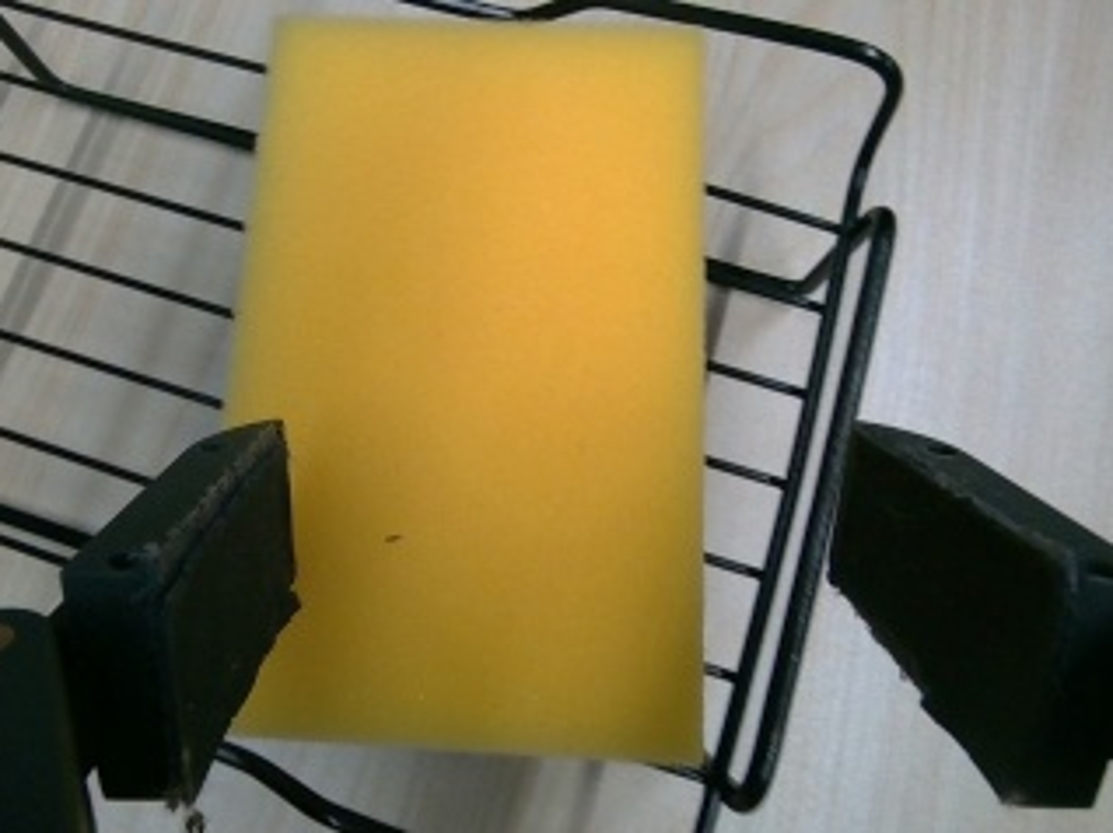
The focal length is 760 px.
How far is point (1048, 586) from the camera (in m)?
0.065
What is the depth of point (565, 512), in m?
0.111
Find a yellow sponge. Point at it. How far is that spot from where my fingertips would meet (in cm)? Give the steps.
Where the fingertips would meet: pixel (562, 470), depth ≈ 11.4 cm
Yellow sponge: pixel (474, 369), depth ≈ 11.5 cm
Forward = object depth - fingertip depth = 11.5 - 11.4 = 0.1 cm
Right of the fingertips ≈ -1.3 cm
Down from the fingertips ≈ -1.5 cm
Total distance = sqrt(forward^2 + right^2 + down^2) = sqrt(0.1^2 + (-1.3)^2 + (-1.5)^2) = 2.0 cm
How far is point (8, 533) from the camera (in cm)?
17.2
